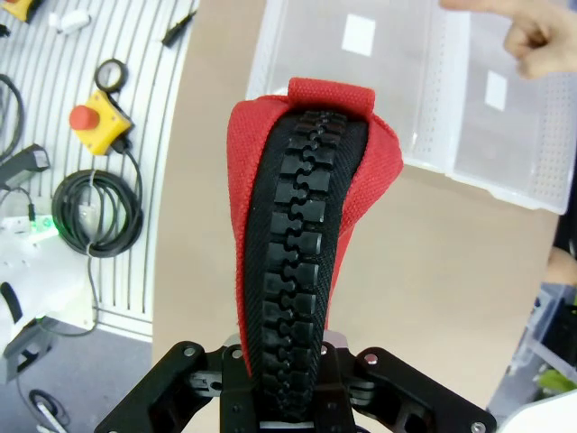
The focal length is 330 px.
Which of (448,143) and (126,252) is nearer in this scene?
(448,143)

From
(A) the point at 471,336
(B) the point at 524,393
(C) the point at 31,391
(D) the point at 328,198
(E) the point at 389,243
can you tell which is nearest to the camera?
(D) the point at 328,198

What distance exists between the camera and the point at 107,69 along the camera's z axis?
44.2 cm

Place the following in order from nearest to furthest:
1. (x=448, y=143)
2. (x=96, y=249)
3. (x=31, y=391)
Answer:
1. (x=448, y=143)
2. (x=96, y=249)
3. (x=31, y=391)

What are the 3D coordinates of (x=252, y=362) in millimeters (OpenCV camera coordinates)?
(-9, 36, 80)

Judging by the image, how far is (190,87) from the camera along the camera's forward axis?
0.350 m

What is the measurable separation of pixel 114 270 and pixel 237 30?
0.437 m

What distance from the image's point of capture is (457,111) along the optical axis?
0.300 metres

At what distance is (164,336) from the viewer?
16.06 inches

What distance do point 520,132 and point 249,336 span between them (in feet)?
1.591

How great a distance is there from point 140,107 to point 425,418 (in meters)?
0.547

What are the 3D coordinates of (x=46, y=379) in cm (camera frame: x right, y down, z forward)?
(-137.3, 88.6, 133.5)

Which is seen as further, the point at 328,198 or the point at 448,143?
the point at 448,143

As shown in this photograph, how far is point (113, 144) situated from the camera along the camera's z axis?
0.453 meters

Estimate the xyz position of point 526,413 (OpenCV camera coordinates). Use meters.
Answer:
(0.537, 0.429, 0.502)

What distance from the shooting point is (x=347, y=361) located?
0.103 meters

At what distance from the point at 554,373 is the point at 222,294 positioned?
8.270 feet

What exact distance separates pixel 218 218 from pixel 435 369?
15.67 inches

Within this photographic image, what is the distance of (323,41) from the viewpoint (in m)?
0.346

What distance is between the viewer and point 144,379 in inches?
3.43

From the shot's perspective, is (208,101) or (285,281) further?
(208,101)

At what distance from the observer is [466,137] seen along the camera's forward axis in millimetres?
376

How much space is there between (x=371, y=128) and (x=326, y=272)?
0.045 m
